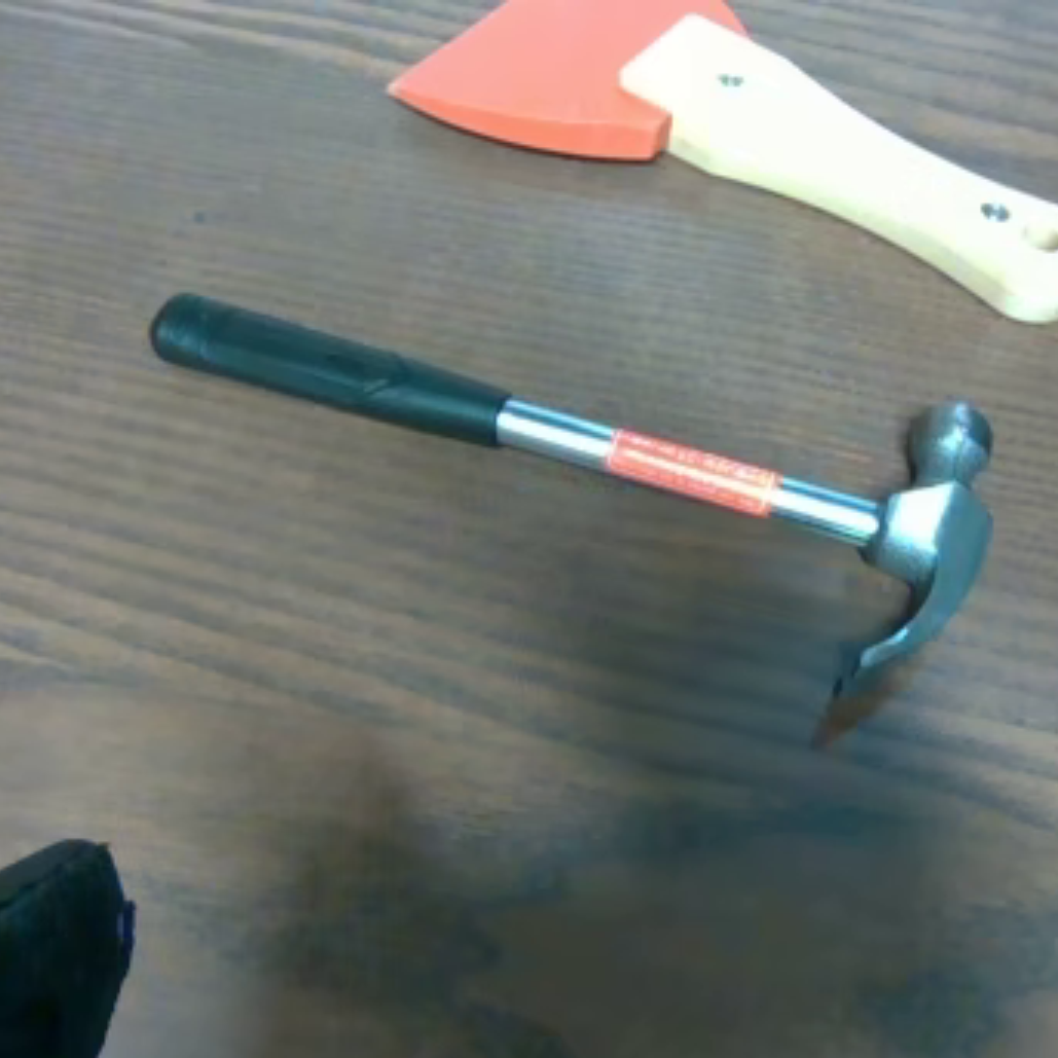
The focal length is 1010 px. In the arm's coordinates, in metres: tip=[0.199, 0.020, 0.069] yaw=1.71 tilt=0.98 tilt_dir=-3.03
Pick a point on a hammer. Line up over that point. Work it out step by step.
Hammer: pixel (923, 535)
Where the gripper would land: (592, 1003)
Offset right in the image: about 0.062 m
Offset up in the image: about 0.083 m
Image right, in the arm's axes = (cos(yaw), sin(yaw)) = (cos(1.71), sin(1.71)) = (-0.139, 0.990)
Image up, in the arm's axes = (-sin(yaw), cos(yaw)) = (-0.990, -0.139)
Move = offset right * image right + offset up * image up = 0.062 * (-0.139, 0.990) + 0.083 * (-0.990, -0.139) = (-0.091, 0.050) m
New position = tip + move = (0.199, 0.020) + (-0.091, 0.050) = (0.108, 0.070) m
Length of the move = sqrt((-0.091)^2 + 0.050^2) = 0.104 m
Lined up before the move (within 0.02 m)? 0.104 >= 0.02, so no
